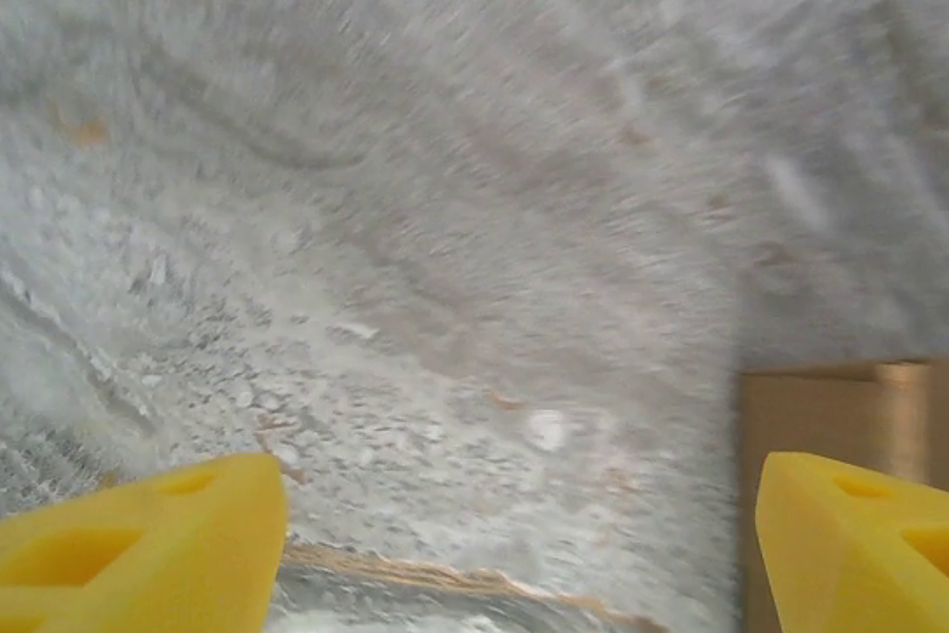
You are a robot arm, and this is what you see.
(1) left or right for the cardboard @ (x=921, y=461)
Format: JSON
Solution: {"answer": "right"}
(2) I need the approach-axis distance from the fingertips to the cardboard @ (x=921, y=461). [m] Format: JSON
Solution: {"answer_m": 0.047}
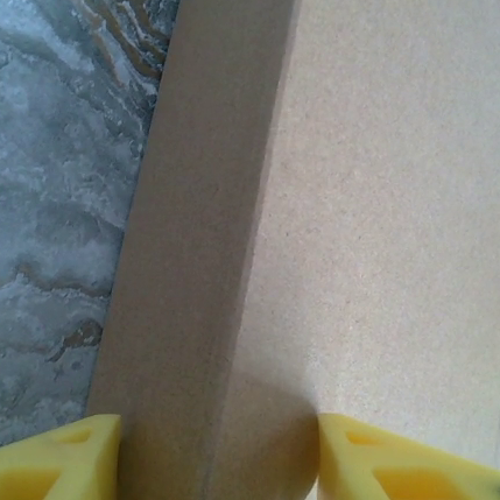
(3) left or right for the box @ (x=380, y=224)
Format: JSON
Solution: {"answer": "right"}
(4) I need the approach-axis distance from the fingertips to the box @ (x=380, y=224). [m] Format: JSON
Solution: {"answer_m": 0.035}
